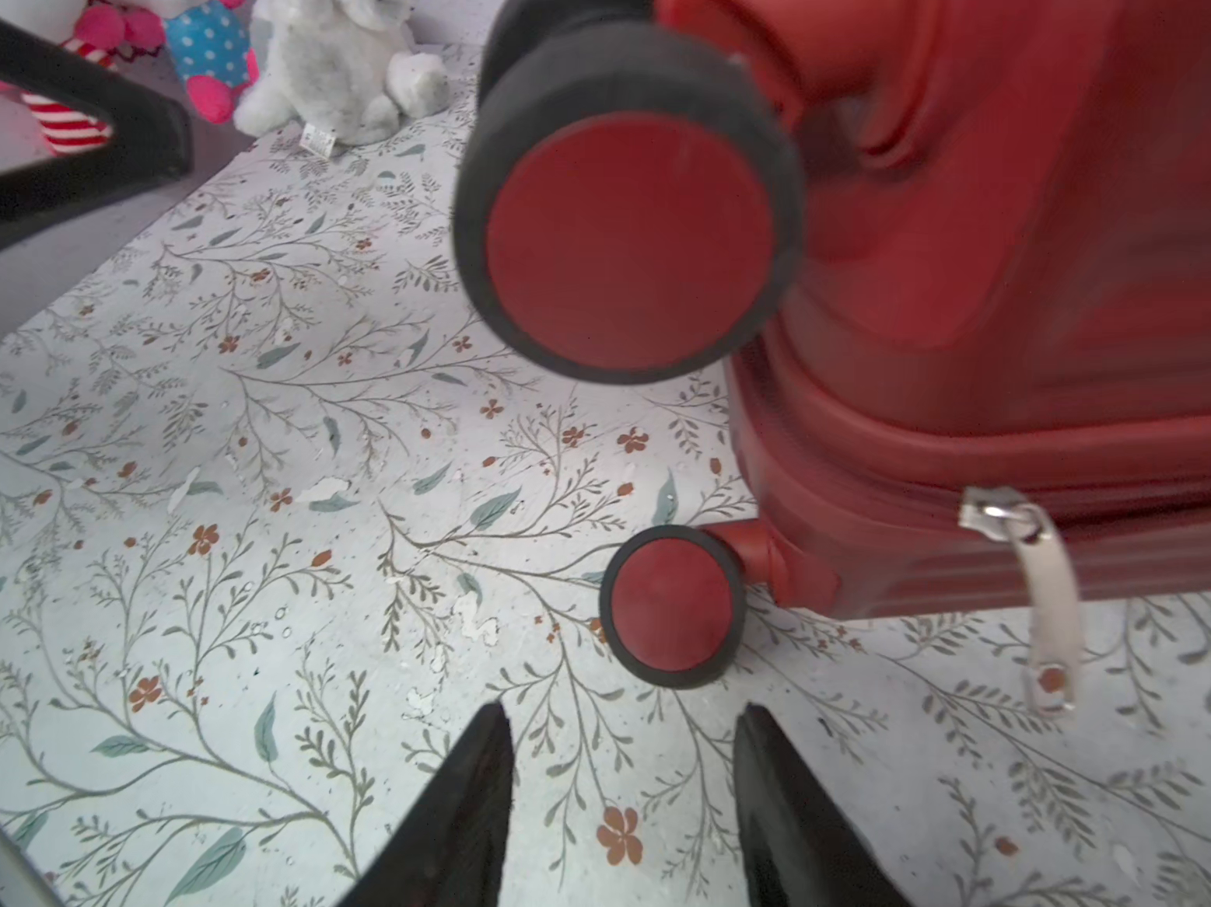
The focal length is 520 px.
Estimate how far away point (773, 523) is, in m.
0.170
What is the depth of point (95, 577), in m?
0.313
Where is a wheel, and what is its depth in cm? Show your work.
Location: (673, 607)
Opposite edges: (600, 593), (745, 619)
Apparent span = √((745 − 600)² + (619 − 593)²) = 147 px
Actual span ≈ 5.4 cm
Depth = focal length × actual span ÷ apparent span = 520 × 5.4 ÷ 147 = 19.1 cm
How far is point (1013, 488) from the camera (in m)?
0.118
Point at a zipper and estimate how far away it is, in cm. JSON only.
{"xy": [999, 513], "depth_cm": 11.5}
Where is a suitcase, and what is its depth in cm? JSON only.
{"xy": [999, 218], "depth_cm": 7.6}
